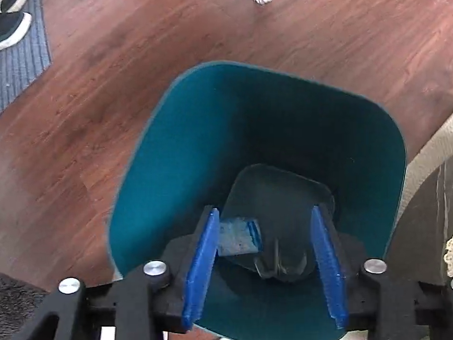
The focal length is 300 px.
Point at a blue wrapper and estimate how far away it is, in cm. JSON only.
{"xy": [239, 236], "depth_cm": 45.7}
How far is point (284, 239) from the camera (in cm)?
45.6
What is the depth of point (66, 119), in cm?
60.7
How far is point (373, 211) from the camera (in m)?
0.261
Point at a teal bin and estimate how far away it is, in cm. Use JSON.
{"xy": [189, 118], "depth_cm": 30.6}
